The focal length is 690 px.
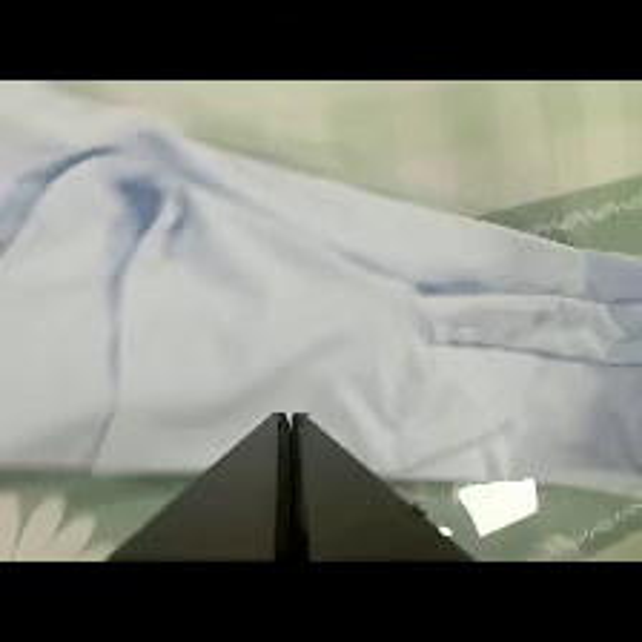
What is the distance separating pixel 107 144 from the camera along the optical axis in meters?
0.316

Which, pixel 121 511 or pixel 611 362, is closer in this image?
pixel 121 511

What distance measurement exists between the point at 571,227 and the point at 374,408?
0.630 ft

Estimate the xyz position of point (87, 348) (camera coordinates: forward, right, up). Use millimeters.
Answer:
(326, -100, -8)

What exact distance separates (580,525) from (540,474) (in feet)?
0.216

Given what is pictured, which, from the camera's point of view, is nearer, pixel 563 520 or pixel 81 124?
pixel 81 124

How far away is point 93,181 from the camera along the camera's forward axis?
1.035 feet

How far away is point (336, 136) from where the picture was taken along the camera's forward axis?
0.373m

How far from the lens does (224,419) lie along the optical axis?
0.366 m

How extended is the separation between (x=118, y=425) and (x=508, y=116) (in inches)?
11.75

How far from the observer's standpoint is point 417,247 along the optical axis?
410mm

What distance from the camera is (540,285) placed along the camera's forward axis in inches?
18.09

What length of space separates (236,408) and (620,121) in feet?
1.102

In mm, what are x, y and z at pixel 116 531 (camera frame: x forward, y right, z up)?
(346, -92, -100)

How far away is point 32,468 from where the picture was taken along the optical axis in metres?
0.323

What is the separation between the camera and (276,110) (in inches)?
13.91

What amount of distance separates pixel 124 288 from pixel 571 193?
30.8cm

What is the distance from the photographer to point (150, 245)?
333 mm

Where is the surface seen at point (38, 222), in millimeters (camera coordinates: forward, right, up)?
(307, -116, 49)

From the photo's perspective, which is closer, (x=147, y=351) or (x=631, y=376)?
(x=147, y=351)

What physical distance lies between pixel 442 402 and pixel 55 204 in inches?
10.07
